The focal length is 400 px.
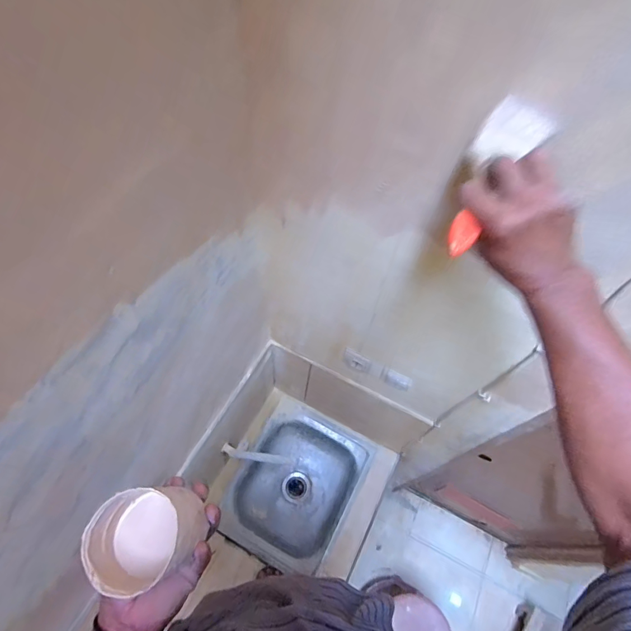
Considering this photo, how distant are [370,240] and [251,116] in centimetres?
27.8

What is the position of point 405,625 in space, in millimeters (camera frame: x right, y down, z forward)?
(335, 1156, 1485)

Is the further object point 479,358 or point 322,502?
point 322,502

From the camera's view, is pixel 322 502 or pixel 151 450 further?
pixel 322 502

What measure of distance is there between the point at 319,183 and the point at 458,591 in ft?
6.949

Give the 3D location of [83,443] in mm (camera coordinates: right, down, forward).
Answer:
(-350, 193, 602)

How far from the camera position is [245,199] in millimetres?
707

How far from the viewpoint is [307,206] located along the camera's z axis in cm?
70.8

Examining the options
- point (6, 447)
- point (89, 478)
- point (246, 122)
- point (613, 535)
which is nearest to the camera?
point (613, 535)

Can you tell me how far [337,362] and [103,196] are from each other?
79.8cm

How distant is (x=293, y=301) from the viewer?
98.5 cm

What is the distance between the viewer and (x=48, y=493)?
580 mm

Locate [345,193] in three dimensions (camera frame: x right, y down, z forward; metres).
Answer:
(0.048, -0.198, 0.644)

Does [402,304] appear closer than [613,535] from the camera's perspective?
No

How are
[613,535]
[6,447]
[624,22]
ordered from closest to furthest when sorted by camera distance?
1. [613,535]
2. [624,22]
3. [6,447]

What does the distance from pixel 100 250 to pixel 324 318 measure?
59.8 centimetres

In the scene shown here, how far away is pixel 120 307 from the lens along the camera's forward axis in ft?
1.764

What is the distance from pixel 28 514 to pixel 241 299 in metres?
0.520

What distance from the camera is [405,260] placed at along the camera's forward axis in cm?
69.3

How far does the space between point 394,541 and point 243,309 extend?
171.5 centimetres

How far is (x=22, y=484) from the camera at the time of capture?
1.718 feet

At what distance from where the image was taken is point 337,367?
1144 millimetres

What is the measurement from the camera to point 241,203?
703mm
